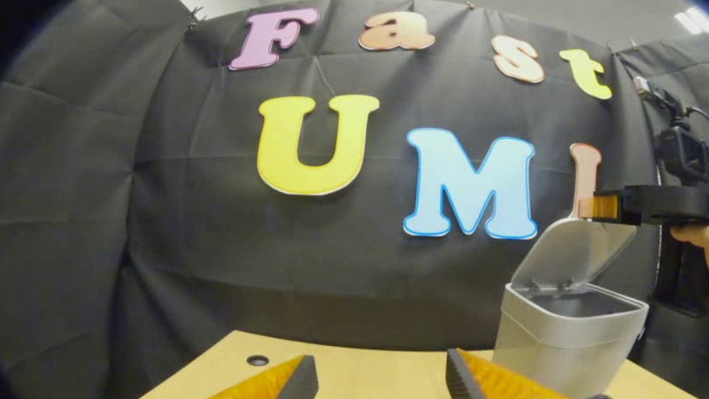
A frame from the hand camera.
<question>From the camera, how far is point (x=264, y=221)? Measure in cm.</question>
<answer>approximately 72.6 centimeters</answer>
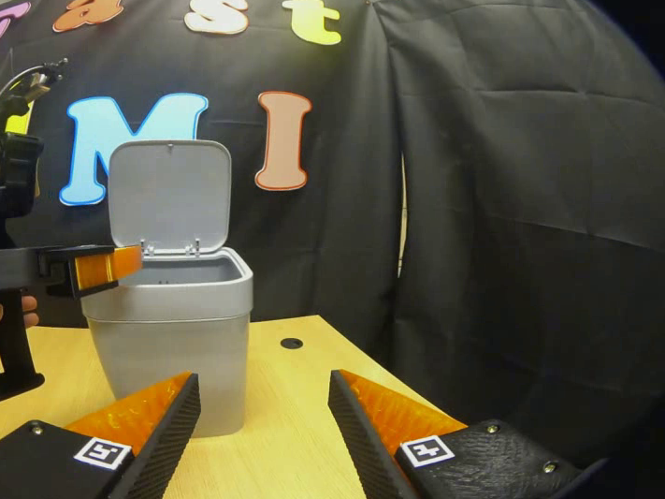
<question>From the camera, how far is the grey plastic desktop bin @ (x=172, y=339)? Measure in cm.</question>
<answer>approximately 28.2 centimeters</answer>
